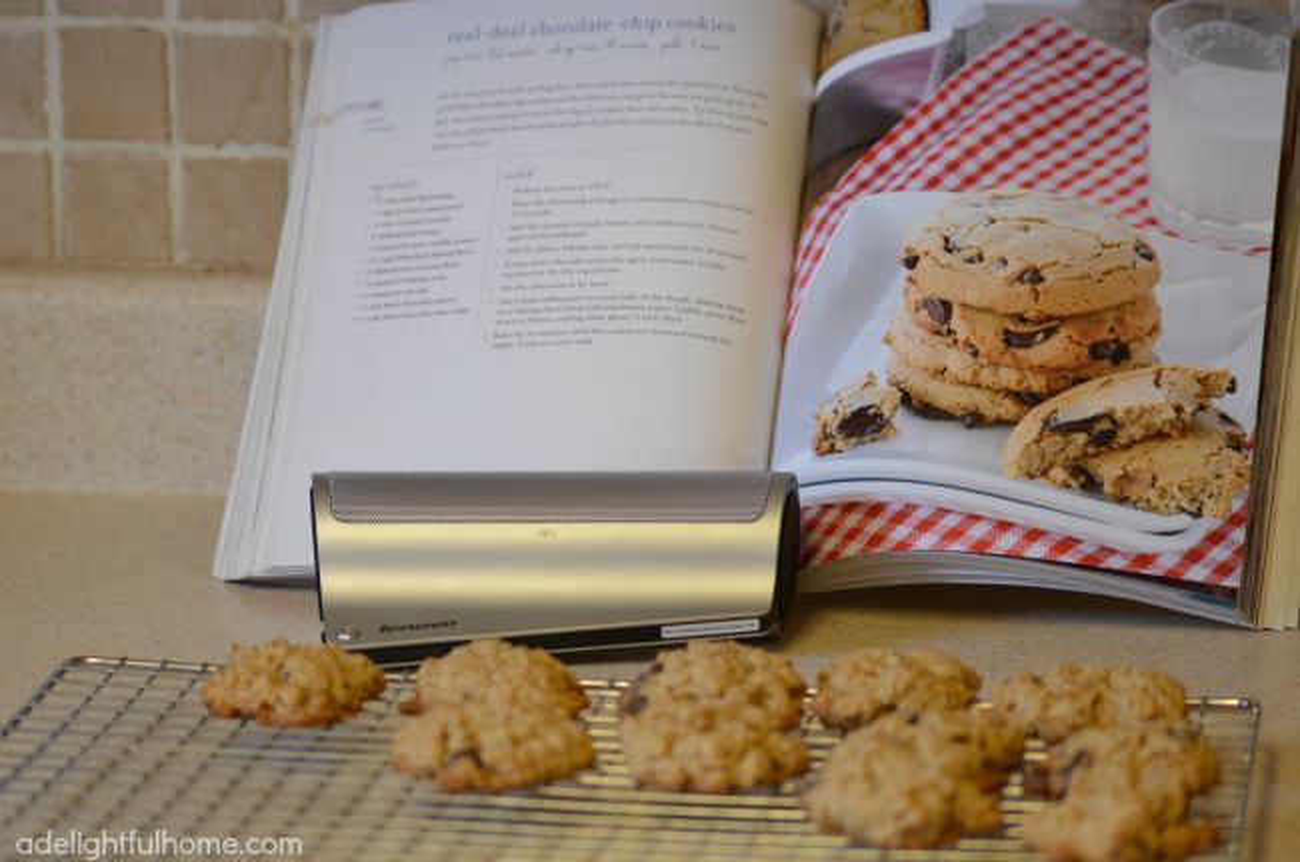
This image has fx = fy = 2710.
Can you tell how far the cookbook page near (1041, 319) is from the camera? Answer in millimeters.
around 959 mm

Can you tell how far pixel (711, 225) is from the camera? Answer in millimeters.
around 1019 mm

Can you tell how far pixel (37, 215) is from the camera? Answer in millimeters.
around 1144 mm

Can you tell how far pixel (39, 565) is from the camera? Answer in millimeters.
around 1020 mm

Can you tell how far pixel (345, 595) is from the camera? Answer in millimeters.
around 917 mm

